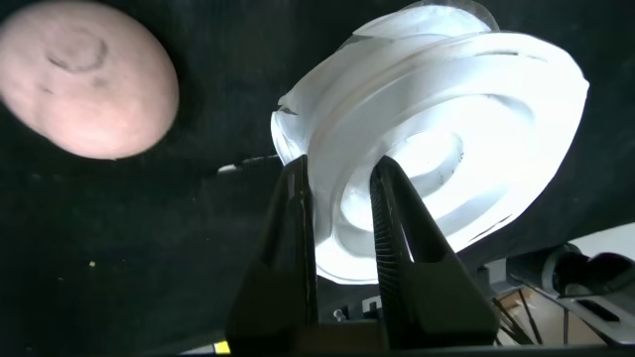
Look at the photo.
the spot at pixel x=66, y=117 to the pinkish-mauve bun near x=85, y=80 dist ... 1.7 cm
